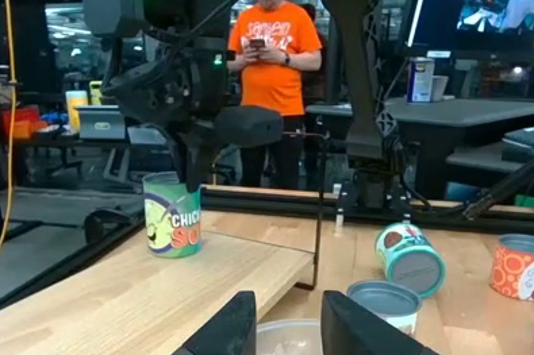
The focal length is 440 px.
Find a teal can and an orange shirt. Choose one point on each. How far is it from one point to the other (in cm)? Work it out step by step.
Teal can: at (414, 267), depth ≈ 48.2 cm
Orange shirt: at (283, 26), depth ≈ 224.7 cm
Offset in the image plane ≈ 110.0 cm
Depth offset = 224.7 - 48.2 = 176.5 cm
Straight-line distance = sqrt(offset in the image plane^2 + depth offset^2) = sqrt(110.0^2 + 176.5^2) = 208.0 cm
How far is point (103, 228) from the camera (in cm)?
67.2
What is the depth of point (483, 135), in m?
1.037
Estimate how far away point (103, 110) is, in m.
2.030
